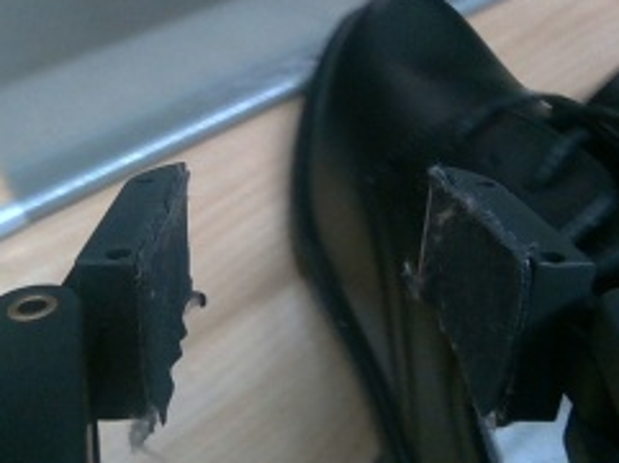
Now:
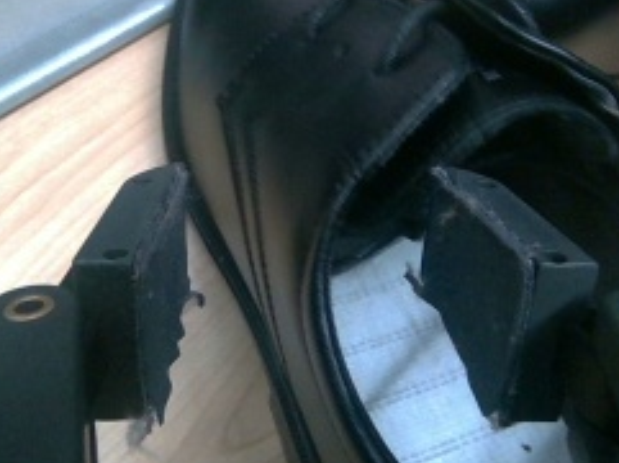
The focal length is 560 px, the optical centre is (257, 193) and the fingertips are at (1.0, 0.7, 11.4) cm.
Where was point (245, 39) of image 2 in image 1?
[388, 134]
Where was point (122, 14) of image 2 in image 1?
[257, 85]
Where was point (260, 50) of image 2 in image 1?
[406, 146]
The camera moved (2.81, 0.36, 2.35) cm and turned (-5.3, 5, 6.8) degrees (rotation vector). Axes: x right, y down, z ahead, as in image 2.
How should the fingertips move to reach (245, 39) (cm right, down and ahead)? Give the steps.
In image 1: (388, 134)
Lens distortion: small
Corrected for the turn = (388, 134) rotated by (5.3, -5, -6.8) degrees = (328, 70)
Parallax in x = 328 − 245 = 83 px
Pixels from centre = 328 − 257 = 71 px
Depth = (focal length × move right − pixels from centre × move ahead) / parallax = (560 × 2.81 − 71 × 2.35) / 83 = (1573.6 − 166.85) / 83 = 1406.75 / 83 = 16.9 cm
Right of the camera = (x − centre x) × depth / focal length = (245 − 257) × 16.9 / 560 = -0.4 cm
Down from the camera = (y − centre y) × depth / focal length = (39 − 193) × 16.9 / 560 = -4.6 cm
From the fingertips = (right, down, depth) − fingertips = (-0.4, -4.6, 16.9) − (1.0, 0.7, 11.4) = (-1.4, -5.3, 5.5) cm
Between the fingers? no
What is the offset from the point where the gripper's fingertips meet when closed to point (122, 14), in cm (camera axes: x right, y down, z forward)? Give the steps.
In image 1: (257, 85)
Lens distortion: small
Corrected for the turn = (257, 85) rotated by (5.3, -5, -6.8) degrees = (191, 33)
Parallax in x = 191 − 122 = 69 px
Pixels from centre = 191 − 257 = -66 px
Depth = (focal length × move right − pixels from centre × move ahead) / parallax = (560 × 2.81 − (-66) × 2.35) / 69 = (1573.6 − (-155.1)) / 69 = 1728.7 / 69 = 25.1 cm
Right of the camera = (x − centre x) × depth / focal length = (122 − 257) × 25.1 / 560 = -6.1 cm
Down from the camera = (y − centre y) × depth / focal length = (14 − 193) × 25.1 / 560 = -8.0 cm
From the fingertips = (right, down, depth) − fingertips = (-6.1, -8.0, 25.1) − (1.0, 0.7, 11.4) = (-7.1, -8.7, 13.7) cm
Between the fingers? no
